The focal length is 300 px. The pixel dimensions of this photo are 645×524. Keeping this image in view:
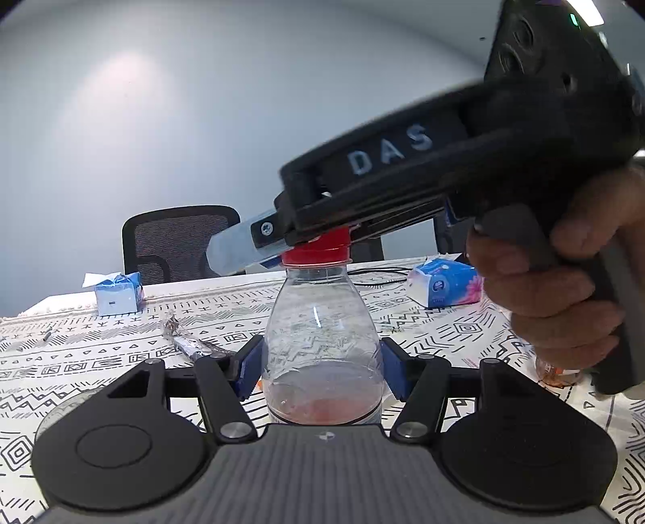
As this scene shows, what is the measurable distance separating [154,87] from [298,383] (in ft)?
7.596

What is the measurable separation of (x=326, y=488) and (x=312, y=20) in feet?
9.546

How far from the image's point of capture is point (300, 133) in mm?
2036

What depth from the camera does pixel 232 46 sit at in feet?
5.656

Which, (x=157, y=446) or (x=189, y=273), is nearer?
(x=157, y=446)

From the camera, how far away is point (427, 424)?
0.063 m

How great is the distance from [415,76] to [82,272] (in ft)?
10.678

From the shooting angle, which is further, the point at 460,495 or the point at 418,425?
the point at 418,425

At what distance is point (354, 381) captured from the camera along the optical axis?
0.110 m

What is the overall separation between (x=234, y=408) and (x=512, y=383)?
82mm

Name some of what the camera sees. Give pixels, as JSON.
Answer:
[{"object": "clear bottle", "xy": [323, 343]}, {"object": "patterned desk", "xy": [101, 355]}]

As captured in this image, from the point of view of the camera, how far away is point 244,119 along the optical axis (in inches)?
73.62

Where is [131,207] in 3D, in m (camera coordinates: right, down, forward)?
(-1.272, -0.421, 1.647)

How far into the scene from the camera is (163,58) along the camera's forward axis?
5.040 ft

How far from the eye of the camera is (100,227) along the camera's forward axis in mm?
1565

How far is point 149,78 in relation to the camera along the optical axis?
60.25 inches

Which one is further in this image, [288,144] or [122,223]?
[288,144]

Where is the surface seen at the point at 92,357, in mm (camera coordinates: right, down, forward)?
(-413, 153, 396)
